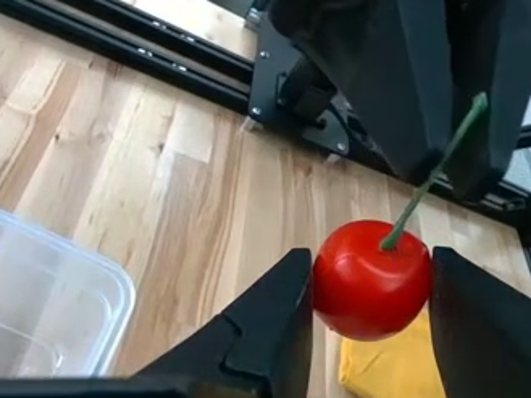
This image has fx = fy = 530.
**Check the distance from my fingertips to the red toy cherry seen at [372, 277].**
Right now, the red toy cherry seen at [372, 277] is 0.013 meters from the gripper tips.

